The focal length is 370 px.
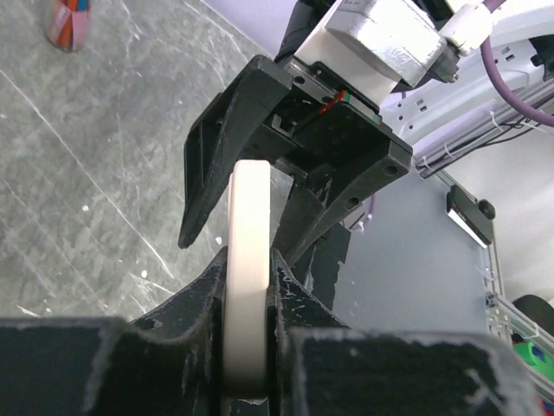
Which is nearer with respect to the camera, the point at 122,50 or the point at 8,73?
the point at 8,73

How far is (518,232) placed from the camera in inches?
50.84

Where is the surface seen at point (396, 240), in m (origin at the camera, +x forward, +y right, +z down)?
(0.700, 0.223, 0.061)

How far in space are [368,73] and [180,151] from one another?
1.165 feet

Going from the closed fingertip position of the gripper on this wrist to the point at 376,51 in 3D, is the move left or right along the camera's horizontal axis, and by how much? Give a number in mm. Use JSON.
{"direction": "right", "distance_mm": 53}

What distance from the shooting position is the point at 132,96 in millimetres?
498

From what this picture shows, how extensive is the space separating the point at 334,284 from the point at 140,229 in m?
0.287

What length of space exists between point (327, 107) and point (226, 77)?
18.25 inches

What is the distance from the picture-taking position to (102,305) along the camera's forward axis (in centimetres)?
36.5

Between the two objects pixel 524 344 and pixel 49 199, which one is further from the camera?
pixel 524 344

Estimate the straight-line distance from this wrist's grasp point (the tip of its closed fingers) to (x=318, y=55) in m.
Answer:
0.116

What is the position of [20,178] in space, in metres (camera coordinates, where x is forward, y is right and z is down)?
(0.372, -0.262, -0.029)

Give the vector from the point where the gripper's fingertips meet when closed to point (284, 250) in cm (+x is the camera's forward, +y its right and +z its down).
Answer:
(10.4, 1.4, 1.0)

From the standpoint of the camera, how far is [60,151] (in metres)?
0.409

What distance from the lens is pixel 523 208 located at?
119.9 cm

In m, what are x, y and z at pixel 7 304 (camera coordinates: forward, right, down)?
(0.320, -0.238, 0.085)

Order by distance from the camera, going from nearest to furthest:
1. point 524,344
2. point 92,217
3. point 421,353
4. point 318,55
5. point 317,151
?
point 421,353 → point 318,55 → point 317,151 → point 92,217 → point 524,344

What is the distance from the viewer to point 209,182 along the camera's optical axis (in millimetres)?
216

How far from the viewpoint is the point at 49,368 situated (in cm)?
3.2

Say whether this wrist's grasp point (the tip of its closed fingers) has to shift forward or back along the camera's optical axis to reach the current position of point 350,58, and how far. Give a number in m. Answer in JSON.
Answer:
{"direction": "forward", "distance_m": 0.045}

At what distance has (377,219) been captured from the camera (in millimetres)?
694

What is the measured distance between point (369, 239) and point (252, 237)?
0.571m

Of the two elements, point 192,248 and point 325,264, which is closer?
point 192,248

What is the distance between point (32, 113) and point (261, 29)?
48.7 centimetres

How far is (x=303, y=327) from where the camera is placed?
75 millimetres

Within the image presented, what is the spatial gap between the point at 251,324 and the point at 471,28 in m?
0.158

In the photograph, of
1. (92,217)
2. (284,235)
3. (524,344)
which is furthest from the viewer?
(524,344)
